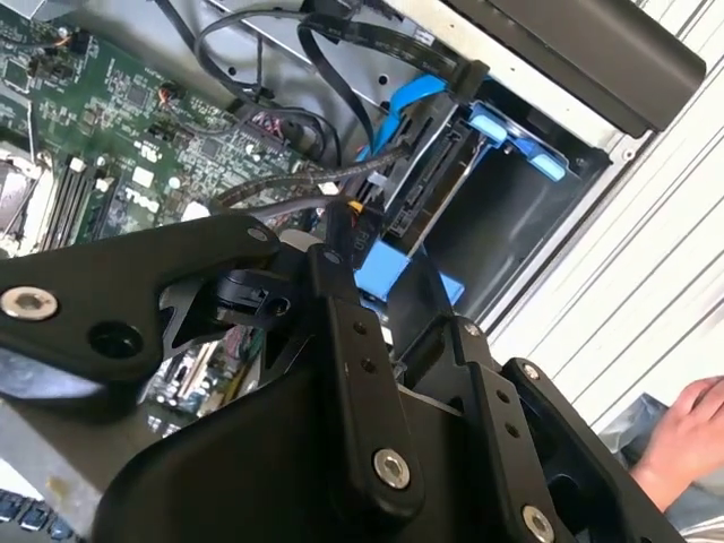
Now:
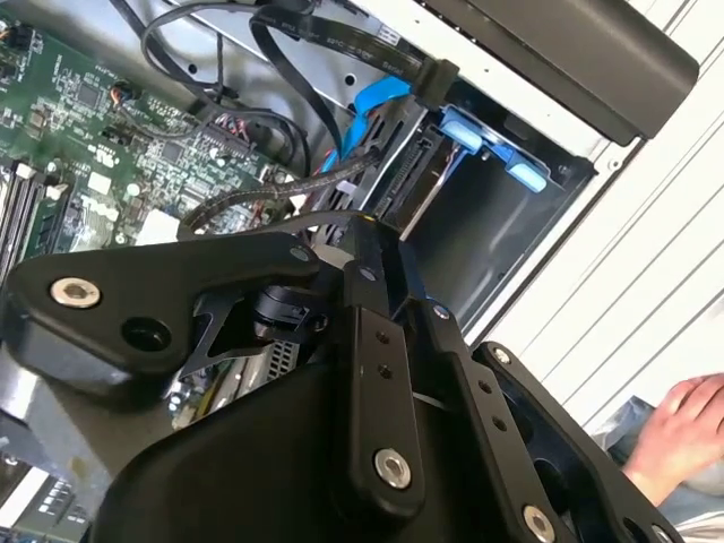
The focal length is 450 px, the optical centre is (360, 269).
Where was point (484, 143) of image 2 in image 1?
[508, 137]
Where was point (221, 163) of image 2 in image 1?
[256, 158]
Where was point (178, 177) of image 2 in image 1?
[215, 171]
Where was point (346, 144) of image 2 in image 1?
[378, 139]
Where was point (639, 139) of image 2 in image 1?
[651, 132]
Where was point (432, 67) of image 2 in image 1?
[466, 66]
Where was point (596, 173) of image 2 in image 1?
[611, 163]
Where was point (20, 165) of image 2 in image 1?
[74, 159]
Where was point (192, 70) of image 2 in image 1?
[232, 72]
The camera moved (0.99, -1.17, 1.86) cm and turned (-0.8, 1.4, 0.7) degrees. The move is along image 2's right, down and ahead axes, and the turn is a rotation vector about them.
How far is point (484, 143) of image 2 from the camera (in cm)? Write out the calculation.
Match in image 1: (508, 137)
Lens distortion: small
Corrected for the turn = (508, 137) rotated by (0.8, -1.4, -0.7) degrees = (495, 129)
Shift in y = 129 - 143 = -14 px
Pixels from centre = 129 - 269 = -140 px
Depth = (focal length × move down - pixels from centre × move ahead) / shift = (450 × (-1.17) - (-140) × 1.86) / (-14) = (-526.5 - (-260.4)) / (-14) = -266.1 / (-14) = 19.0 cm
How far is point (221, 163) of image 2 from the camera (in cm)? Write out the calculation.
Match in image 1: (256, 158)
Lens distortion: small
Corrected for the turn = (256, 158) rotated by (0.8, -1.4, -0.7) degrees = (243, 152)
Shift in x = 243 - 221 = 22 px
Pixels from centre = 243 - 360 = -117 px
Depth = (focal length × move right - pixels from centre × move ahead) / shift = (450 × 0.99 - (-117) × 1.86) / 22 = (445.5 - (-217.62)) / 22 = 663.12 / 22 = 30.1 cm
